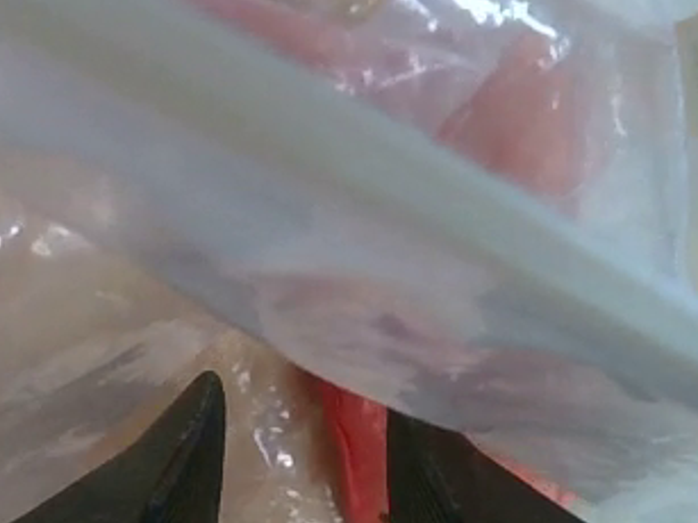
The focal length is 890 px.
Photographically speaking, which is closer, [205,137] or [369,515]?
[205,137]

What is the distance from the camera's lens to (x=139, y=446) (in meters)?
0.11

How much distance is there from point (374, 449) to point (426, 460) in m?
0.07

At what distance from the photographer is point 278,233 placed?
165 mm

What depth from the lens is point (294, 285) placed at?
0.17 metres

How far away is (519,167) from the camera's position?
0.20 m

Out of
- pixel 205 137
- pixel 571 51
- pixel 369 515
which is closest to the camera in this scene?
pixel 205 137

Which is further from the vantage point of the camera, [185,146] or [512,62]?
[512,62]

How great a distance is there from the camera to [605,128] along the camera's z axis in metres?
0.21

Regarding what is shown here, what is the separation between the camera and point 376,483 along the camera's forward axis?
0.585 ft

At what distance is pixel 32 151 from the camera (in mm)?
148

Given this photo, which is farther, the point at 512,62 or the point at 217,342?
the point at 512,62

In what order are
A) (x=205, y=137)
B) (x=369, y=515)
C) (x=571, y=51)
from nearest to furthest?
(x=205, y=137)
(x=369, y=515)
(x=571, y=51)

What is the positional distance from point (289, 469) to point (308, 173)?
0.06 m

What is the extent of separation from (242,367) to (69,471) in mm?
37

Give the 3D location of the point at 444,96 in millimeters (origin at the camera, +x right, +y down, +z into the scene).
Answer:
(20, -34, 186)

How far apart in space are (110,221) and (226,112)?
0.03 m

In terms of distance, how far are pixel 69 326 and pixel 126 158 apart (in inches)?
1.21

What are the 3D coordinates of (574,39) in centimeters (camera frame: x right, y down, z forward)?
(5.0, -4.9, 20.1)

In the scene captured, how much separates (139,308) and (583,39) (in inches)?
4.56

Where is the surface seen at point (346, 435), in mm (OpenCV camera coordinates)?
(-1, 35, 178)

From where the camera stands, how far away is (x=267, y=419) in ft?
0.56

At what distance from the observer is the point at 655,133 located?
0.22 metres
